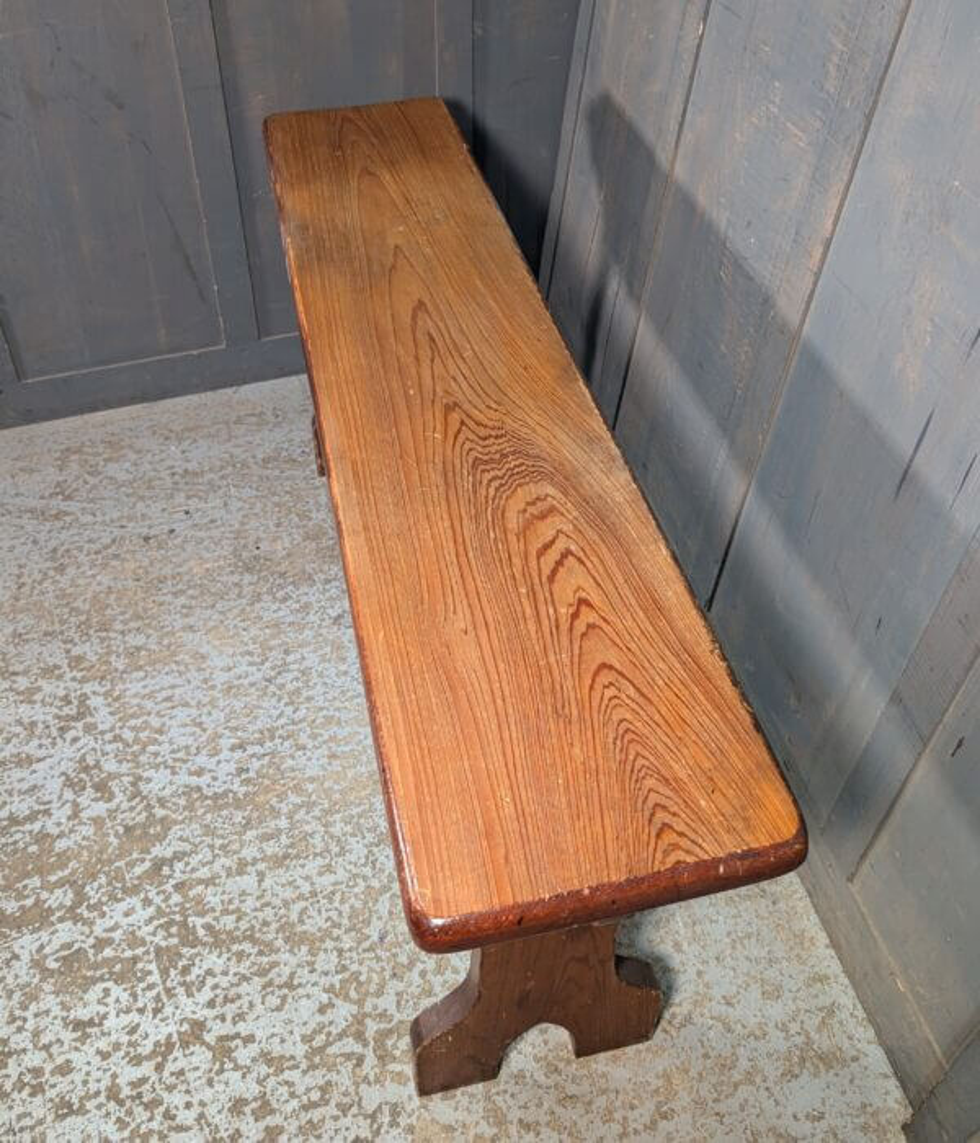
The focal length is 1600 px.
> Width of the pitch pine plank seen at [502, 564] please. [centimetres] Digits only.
31.0
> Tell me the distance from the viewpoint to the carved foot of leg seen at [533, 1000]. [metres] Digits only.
1.776
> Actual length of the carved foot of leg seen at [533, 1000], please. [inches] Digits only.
11.0
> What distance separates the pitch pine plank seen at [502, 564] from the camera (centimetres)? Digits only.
163.9
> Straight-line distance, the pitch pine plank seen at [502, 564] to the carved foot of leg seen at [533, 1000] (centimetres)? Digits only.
50.5
